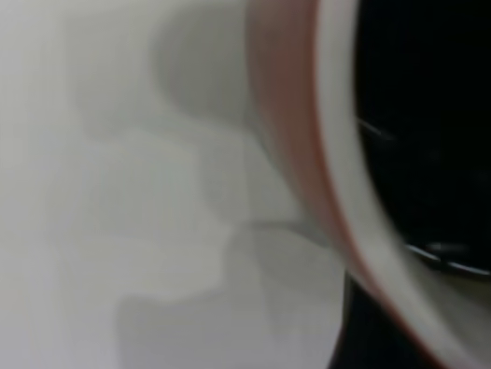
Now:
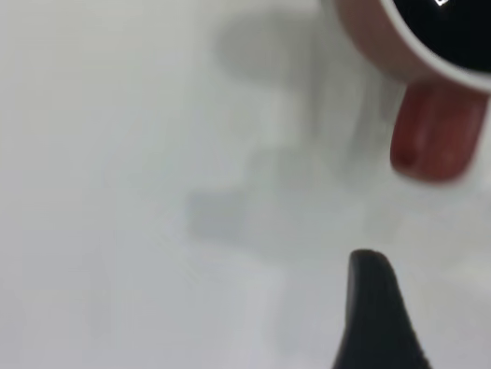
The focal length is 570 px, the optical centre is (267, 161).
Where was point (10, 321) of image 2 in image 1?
out of view
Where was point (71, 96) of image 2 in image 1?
out of view
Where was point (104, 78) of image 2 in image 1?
out of view
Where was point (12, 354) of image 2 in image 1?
out of view
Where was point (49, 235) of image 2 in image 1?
out of view
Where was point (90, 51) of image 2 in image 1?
out of view
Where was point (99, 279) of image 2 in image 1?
out of view
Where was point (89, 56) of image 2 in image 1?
out of view
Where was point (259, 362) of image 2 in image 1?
out of view
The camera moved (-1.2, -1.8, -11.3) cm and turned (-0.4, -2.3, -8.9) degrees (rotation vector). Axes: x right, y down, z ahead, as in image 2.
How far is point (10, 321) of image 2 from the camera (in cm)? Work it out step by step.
Match in image 1: out of view, so can't triangulate
Depth ≈ 29.2 cm
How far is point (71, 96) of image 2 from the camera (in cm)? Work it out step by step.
Match in image 1: out of view, so can't triangulate
Depth ≈ 26.2 cm
